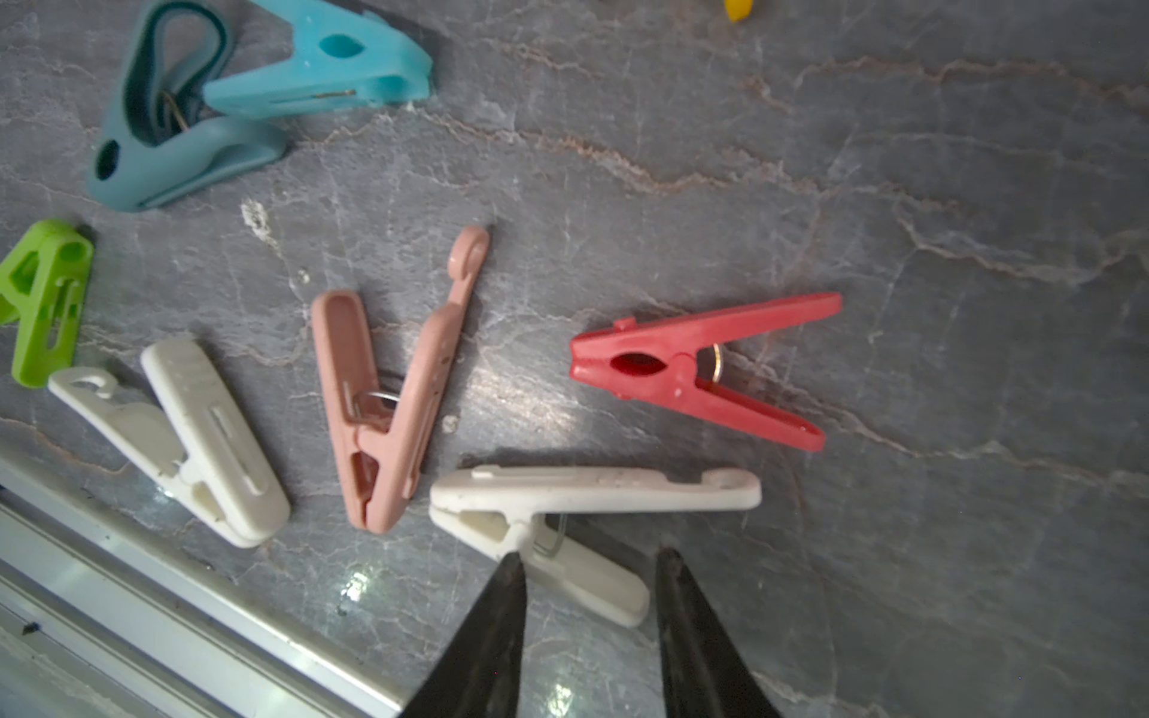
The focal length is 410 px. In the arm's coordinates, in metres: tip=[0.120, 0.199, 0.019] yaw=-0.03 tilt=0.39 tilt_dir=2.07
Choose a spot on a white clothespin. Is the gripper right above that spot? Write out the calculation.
White clothespin: pixel (590, 489)
Spot straight below the gripper: (589, 562)
Error right in the image ≈ 0.000 m
Error up in the image ≈ 0.020 m
Image right, in the arm's axes = (cos(yaw), sin(yaw)) = (cos(-0.03), sin(-0.03)) = (1.000, -0.030)
Image up, in the arm's axes = (-sin(yaw), cos(yaw)) = (0.030, 1.000)
Move = error right × image right + error up × image up = 0.000 × (1.000, -0.030) + 0.020 × (0.030, 1.000) = (0.001, 0.020) m
New position = tip + move = (0.120, 0.199) + (0.001, 0.020) = (0.121, 0.219) m
Length of the move = √(0.001² + 0.020²) = 0.02002 m
Lined up (within 0.02 m)? 0.02002 ≥ 0.02, so no
